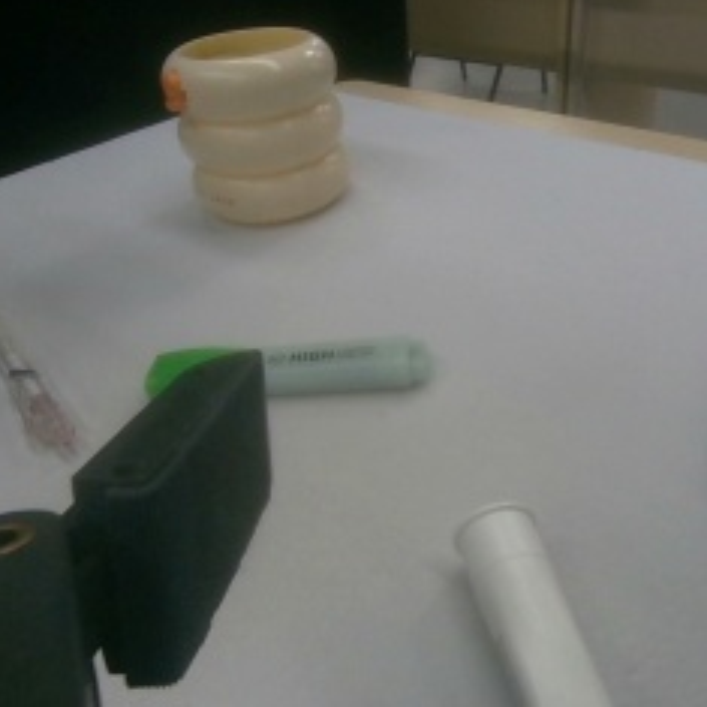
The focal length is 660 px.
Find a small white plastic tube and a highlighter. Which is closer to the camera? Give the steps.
Small white plastic tube: pixel (518, 594), depth ≈ 17.6 cm
Highlighter: pixel (377, 365), depth ≈ 27.7 cm
Depths: 17.6 < 27.7
Closer: small white plastic tube
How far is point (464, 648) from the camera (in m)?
0.19
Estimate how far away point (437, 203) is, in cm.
42.7
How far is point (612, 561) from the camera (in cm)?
21.0
